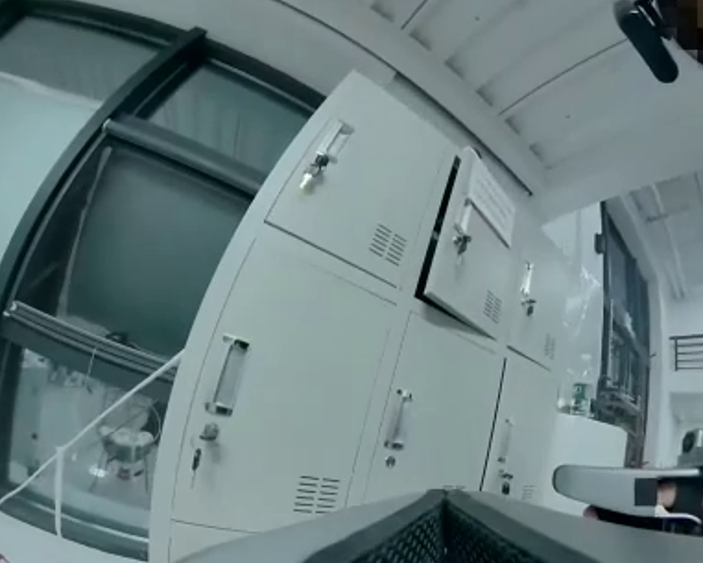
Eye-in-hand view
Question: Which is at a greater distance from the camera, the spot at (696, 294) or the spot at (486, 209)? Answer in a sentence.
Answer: The spot at (696, 294) is further away.

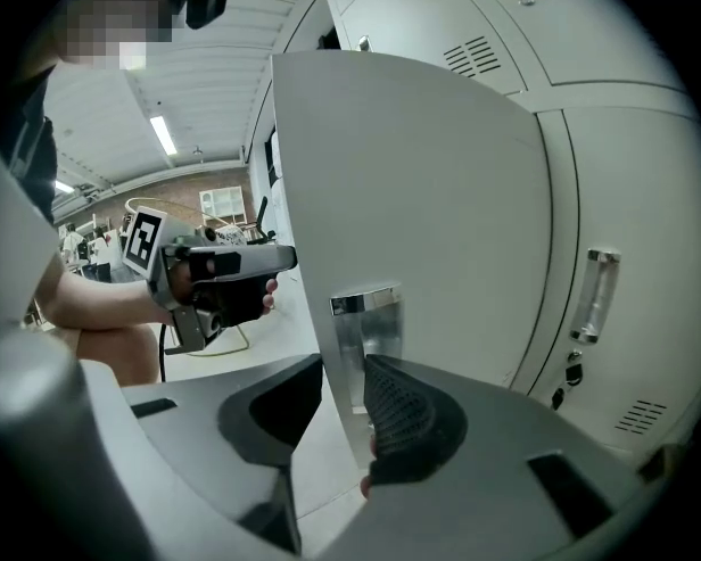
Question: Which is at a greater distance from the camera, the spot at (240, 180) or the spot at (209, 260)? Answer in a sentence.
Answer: The spot at (240, 180) is further away.

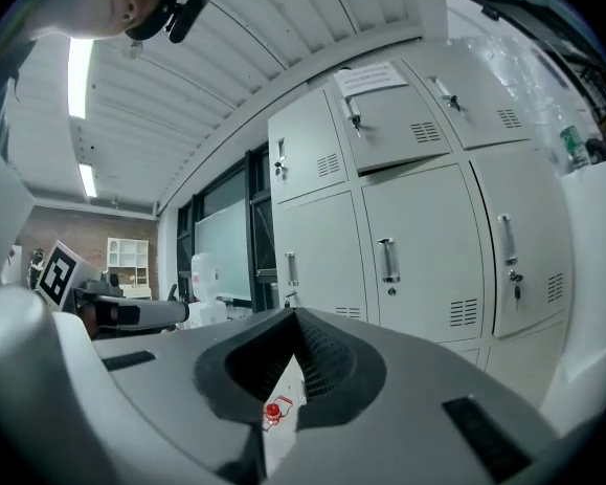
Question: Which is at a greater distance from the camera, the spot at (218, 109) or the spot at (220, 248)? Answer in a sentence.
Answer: The spot at (220, 248) is further away.

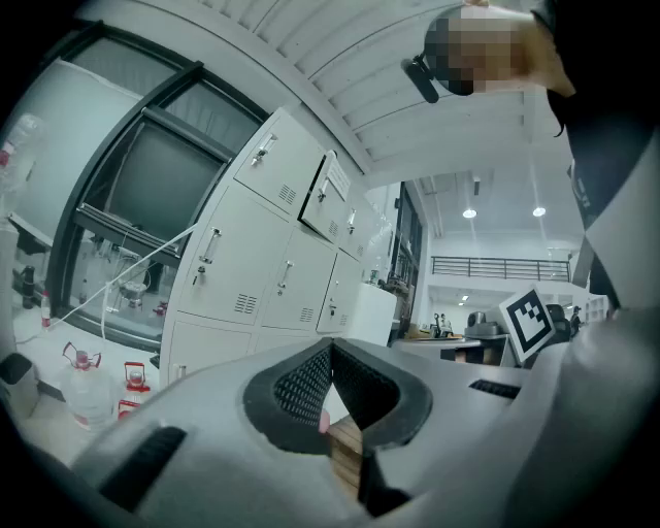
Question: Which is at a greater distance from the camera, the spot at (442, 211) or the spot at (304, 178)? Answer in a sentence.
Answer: The spot at (442, 211) is further away.

